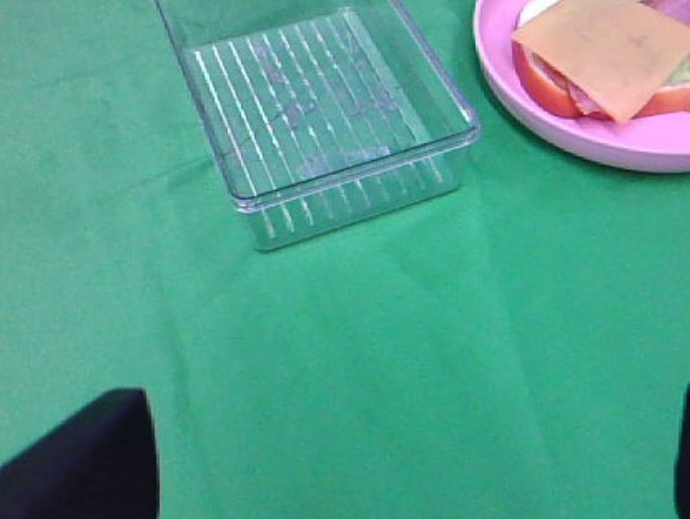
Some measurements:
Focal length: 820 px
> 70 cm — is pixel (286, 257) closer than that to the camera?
Yep
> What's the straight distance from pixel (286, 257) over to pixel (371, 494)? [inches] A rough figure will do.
Around 5 in, point to point.
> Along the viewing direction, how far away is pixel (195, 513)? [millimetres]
Looks like 360 mm.
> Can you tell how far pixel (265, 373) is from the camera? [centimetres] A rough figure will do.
Depth: 40 cm.
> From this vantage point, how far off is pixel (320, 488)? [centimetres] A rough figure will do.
It's roughly 36 cm from the lens.
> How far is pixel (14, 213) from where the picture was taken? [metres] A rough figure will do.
Looks like 0.46 m.
